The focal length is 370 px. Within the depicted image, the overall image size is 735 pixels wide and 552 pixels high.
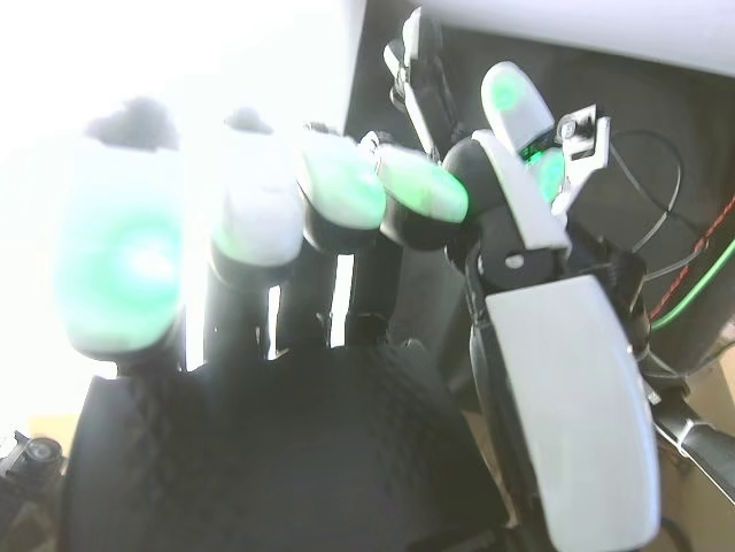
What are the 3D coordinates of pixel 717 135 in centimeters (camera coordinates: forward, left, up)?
(68.8, -70.1, 32.5)

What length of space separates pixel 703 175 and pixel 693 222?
98 millimetres

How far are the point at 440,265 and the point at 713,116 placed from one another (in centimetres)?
64.0

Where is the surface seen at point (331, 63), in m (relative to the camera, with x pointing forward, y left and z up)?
(0.636, 0.067, 0.412)

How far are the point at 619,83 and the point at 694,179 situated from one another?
10.17 inches

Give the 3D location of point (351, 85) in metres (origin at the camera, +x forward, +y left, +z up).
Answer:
(0.690, 0.033, 0.403)

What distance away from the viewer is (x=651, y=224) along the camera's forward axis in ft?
2.531

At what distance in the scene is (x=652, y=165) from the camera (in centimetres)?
73.0

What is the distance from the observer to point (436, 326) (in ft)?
3.416

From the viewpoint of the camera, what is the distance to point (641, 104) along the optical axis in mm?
694

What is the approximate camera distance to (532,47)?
711 millimetres

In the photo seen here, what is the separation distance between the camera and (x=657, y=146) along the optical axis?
0.715m

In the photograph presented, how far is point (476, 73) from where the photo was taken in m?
0.759

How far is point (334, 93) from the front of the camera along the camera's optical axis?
0.670 m

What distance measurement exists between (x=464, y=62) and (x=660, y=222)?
545 mm

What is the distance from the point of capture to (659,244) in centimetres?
78.2
